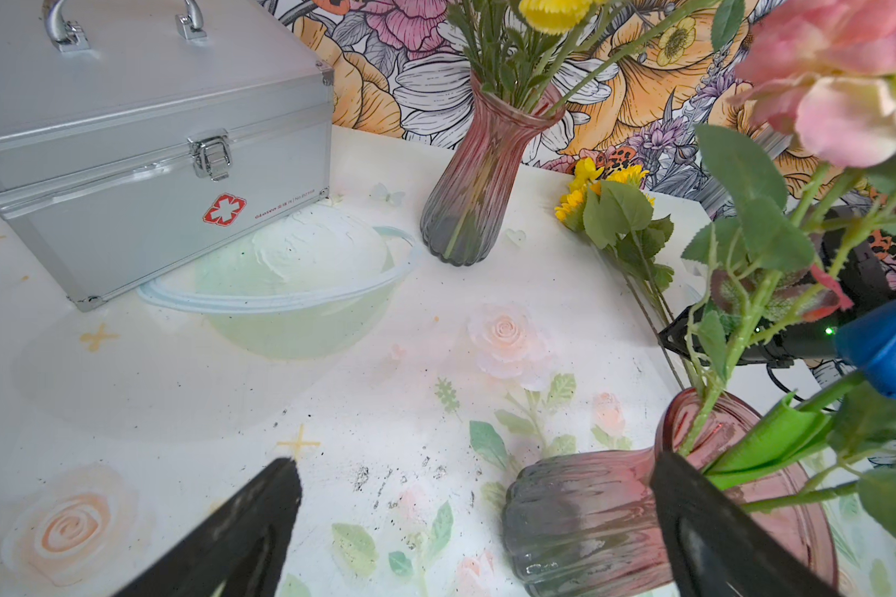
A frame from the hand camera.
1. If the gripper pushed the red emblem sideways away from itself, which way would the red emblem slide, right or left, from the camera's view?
Left.
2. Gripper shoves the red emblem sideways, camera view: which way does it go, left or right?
Left.
